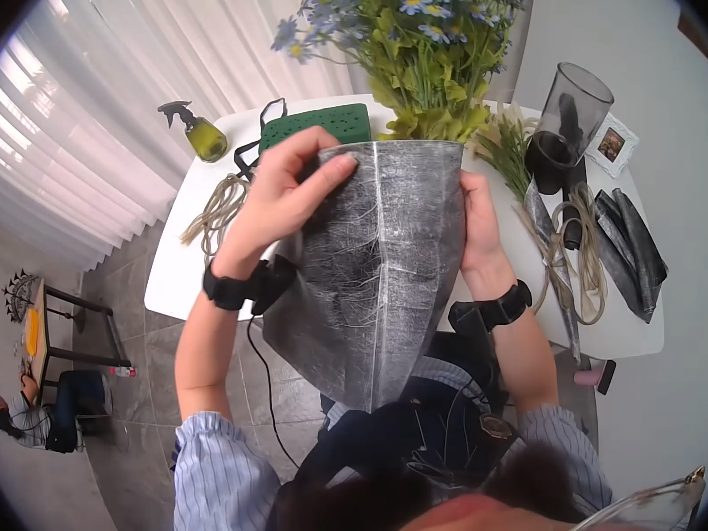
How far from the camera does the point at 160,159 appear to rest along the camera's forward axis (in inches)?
41.39

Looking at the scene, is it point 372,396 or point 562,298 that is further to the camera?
point 562,298

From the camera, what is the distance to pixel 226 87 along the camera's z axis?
0.95 metres

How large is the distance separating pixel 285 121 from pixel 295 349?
0.45 metres

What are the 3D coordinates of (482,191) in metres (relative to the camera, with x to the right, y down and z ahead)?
(0.112, -0.065, 0.214)

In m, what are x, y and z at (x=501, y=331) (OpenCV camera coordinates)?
(0.170, 0.076, 0.275)

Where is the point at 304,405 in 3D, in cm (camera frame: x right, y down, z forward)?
(-21.7, 60.0, 104.9)

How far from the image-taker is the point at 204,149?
23.07 inches

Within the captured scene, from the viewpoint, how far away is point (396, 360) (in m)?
0.26

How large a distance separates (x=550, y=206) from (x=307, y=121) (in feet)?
1.66

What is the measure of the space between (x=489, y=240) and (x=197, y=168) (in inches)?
28.34

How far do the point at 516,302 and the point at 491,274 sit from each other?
0.05m

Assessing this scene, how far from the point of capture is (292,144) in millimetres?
179

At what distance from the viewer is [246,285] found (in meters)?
0.24

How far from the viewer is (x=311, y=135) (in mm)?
180

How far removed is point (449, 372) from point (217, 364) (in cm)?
37.8

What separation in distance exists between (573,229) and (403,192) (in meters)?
0.39

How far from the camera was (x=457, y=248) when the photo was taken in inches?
9.07

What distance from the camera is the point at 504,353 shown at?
28.0cm
